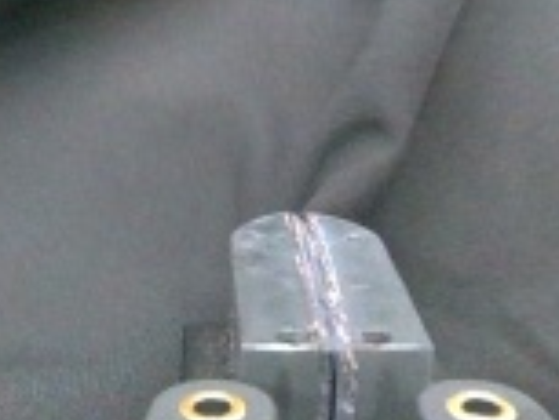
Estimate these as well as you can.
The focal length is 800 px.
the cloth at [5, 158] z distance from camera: 146 mm
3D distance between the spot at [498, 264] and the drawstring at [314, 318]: no drawstring in this image
